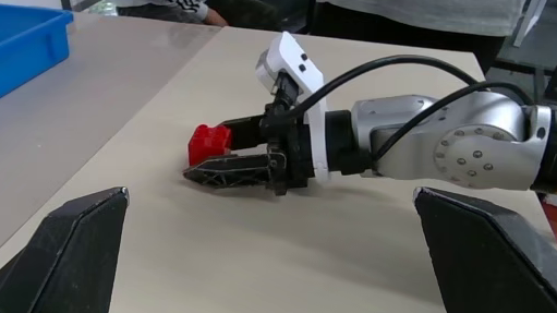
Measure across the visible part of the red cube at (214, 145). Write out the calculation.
Actual size ≈ 3.4 cm
Endpoints: (188, 145), (229, 145)
Size in the image = 229 − 188 = 41 px
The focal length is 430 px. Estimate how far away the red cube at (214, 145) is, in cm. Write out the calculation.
Depth = focal length × actual size ÷ size in the image = 430 × 3.4 ÷ 41 = 35.7 cm
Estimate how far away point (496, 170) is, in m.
0.275
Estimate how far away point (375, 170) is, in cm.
31.9
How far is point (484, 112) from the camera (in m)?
0.271
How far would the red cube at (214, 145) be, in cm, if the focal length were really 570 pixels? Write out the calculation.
Depth = focal length × actual size ÷ size in the image = 570 × 3.4 ÷ 41 = 47.3 cm
